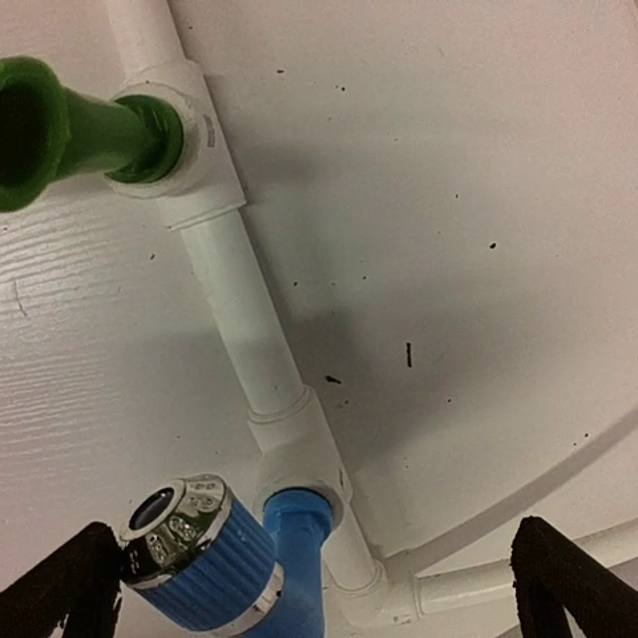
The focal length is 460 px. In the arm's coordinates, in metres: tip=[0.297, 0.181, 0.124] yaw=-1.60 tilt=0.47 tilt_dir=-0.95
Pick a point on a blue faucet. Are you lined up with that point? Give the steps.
Blue faucet: pixel (214, 565)
Going straight down, the gripper lands at: (220, 383)
Gap right in the image ~ -0.025 m
Gap up in the image ~ -0.003 m
Image right, in the arm's axes = (cos(yaw), sin(yaw)) = (cos(-1.60), sin(-1.60)) = (-0.029, -1.000)
Image up, in the arm's axes = (-sin(yaw), cos(yaw)) = (1.000, -0.029)
Move = gap right * image right + gap up * image up = -0.025 * (-0.029, -1.000) + (-0.003) * (1.000, -0.029) = (-0.002, 0.025) m
New position = tip + move = (0.297, 0.181) + (-0.002, 0.025) = (0.295, 0.206) m
Length of the move = sqrt((-0.002)**2 + 0.025**2) = 0.025 m
Lined up (within 0.02 m)? 0.025 >= 0.02, so no
